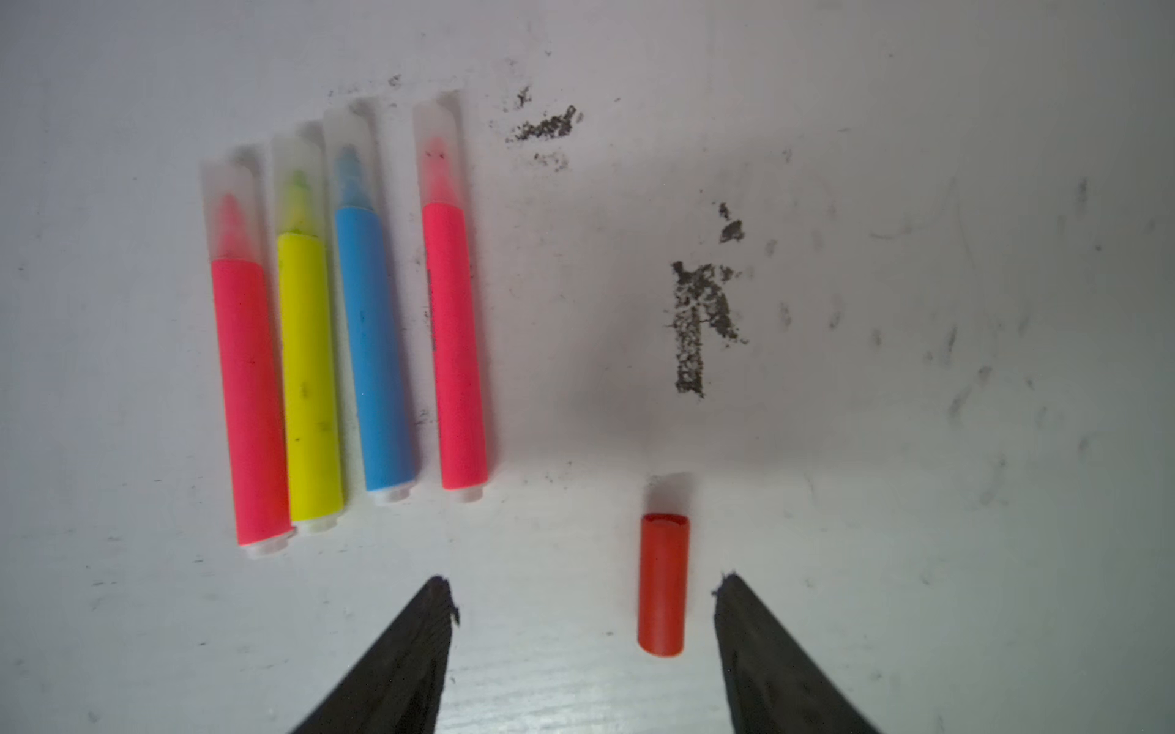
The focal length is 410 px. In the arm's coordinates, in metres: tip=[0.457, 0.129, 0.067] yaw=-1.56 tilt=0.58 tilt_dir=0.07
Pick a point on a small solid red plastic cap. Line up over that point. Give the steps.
Small solid red plastic cap: pixel (663, 528)
Going straight down, the gripper lands at: (587, 529)
Gap right in the picture ≈ 0.026 m
Gap up in the picture ≈ 0.003 m
Picture right, in the arm's axes = (cos(yaw), sin(yaw)) = (cos(-1.56), sin(-1.56)) = (0.011, -1.000)
Picture up, in the arm's axes = (-sin(yaw), cos(yaw)) = (1.000, 0.011)
Move = gap right × picture right + gap up × picture up = 0.026 × (0.011, -1.000) + 0.003 × (1.000, 0.011) = (0.003, -0.026) m
New position = tip + move = (0.457, 0.129) + (0.003, -0.026) = (0.460, 0.103) m
Distance to move = √(0.003² + (-0.026)²) = 0.026 m
Lined up before the move (within 0.02 m)? 0.026 ≥ 0.02, so no
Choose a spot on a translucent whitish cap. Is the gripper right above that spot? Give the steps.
Translucent whitish cap: pixel (434, 123)
Going straight down, the gripper lands at: (587, 529)
Gap right in the picture ≈ -0.055 m
Gap up in the picture ≈ 0.139 m
Picture right, in the arm's axes = (cos(yaw), sin(yaw)) = (cos(-1.56), sin(-1.56)) = (0.011, -1.000)
Picture up, in the arm's axes = (-sin(yaw), cos(yaw)) = (1.000, 0.011)
Move = gap right × picture right + gap up × picture up = -0.055 × (0.011, -1.000) + 0.139 × (1.000, 0.011) = (0.138, 0.057) m
New position = tip + move = (0.457, 0.129) + (0.138, 0.057) = (0.595, 0.186) m
Distance to move = √(0.138² + 0.057²) = 0.149 m
Lined up (within 0.02 m)? 0.149 ≥ 0.02, so no
